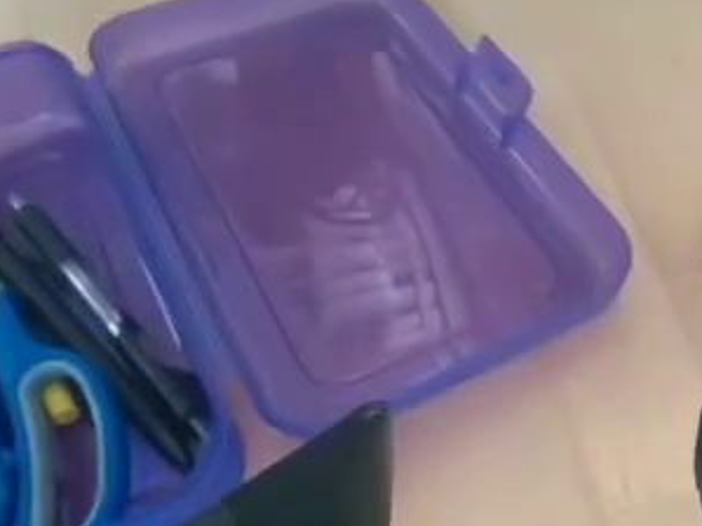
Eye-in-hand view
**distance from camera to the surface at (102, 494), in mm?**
Close to 233 mm.

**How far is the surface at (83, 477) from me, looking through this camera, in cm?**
Somewhere near 25.6 cm.

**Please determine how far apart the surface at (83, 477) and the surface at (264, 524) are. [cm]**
Somewhere around 20.7 cm.

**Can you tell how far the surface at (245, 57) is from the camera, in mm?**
368 mm from the camera.

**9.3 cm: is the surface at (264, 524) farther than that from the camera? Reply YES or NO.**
NO

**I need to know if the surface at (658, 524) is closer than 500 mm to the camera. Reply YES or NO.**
YES

